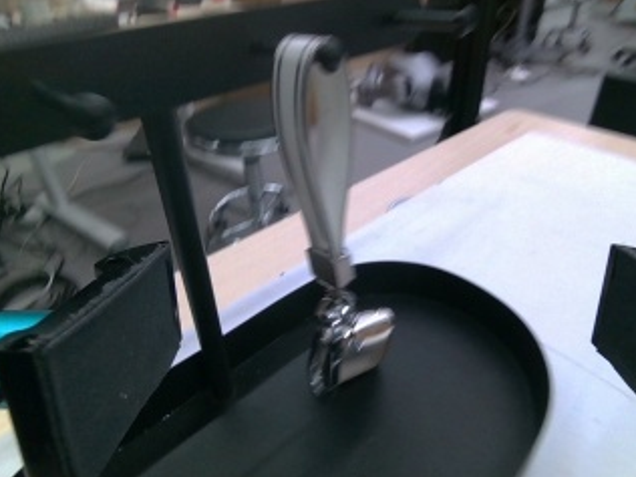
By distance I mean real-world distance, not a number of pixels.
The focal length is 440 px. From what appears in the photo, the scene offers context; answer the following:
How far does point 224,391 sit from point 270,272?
0.137 meters

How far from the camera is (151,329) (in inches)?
3.15

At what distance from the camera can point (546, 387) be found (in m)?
0.217

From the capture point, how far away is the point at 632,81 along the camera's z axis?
5.572 ft

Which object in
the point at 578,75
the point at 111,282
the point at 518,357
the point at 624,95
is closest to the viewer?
the point at 111,282

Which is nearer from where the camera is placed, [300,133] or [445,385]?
[300,133]

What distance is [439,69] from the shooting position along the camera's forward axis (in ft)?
7.130

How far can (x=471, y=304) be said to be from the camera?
276 mm

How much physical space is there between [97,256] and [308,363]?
1.418 m

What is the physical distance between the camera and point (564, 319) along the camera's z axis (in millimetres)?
285

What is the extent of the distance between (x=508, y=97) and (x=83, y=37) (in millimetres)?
2818

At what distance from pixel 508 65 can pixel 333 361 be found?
3420mm

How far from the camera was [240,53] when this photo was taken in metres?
0.149

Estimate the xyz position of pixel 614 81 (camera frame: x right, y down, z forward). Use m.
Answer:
(1.250, -0.661, 1.755)

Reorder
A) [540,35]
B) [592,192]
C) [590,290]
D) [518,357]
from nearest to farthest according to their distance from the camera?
[518,357] → [590,290] → [592,192] → [540,35]

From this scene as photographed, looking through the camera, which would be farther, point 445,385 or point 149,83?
point 445,385

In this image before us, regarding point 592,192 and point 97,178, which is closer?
point 592,192

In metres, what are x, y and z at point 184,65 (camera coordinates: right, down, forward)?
(-0.042, -0.054, 0.139)

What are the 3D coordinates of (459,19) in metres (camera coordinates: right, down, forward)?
(0.053, -0.082, 0.159)

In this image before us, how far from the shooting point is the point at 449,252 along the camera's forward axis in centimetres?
35.0

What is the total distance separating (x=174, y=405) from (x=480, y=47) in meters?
1.292

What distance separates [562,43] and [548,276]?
12.831 ft

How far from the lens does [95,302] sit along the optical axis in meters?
0.064
